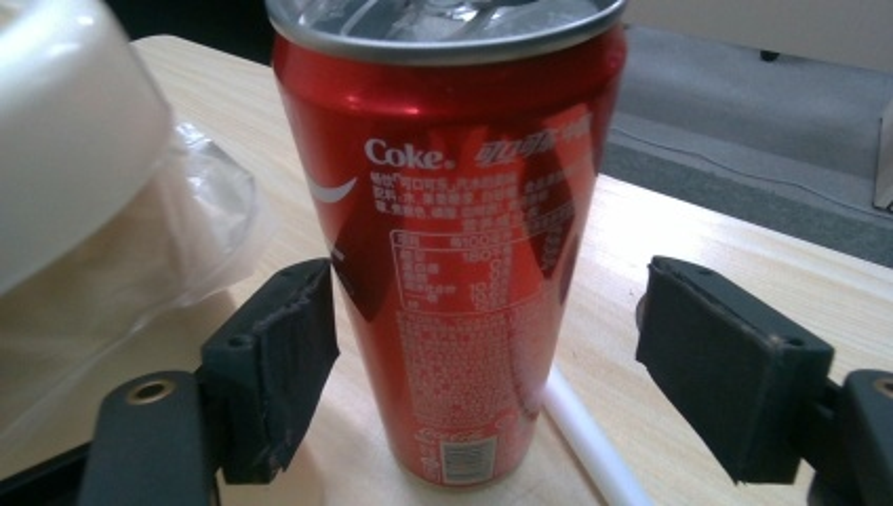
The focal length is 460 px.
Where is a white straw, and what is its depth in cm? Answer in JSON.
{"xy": [611, 477], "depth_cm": 15.5}
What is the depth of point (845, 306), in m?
0.20
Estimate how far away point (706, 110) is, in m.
1.55
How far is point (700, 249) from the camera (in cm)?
23.0
